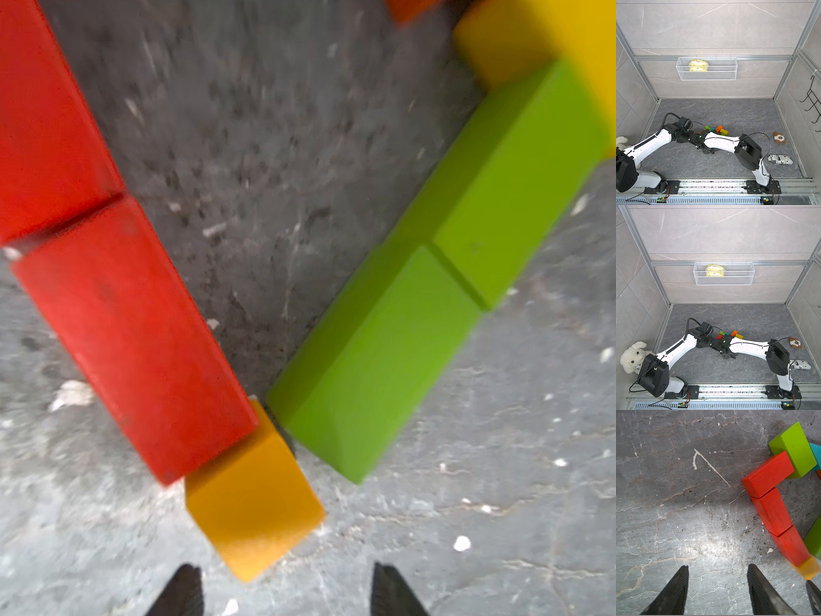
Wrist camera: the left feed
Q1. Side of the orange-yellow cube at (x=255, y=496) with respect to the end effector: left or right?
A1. left

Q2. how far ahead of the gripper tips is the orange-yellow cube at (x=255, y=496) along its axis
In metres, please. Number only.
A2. 0.017

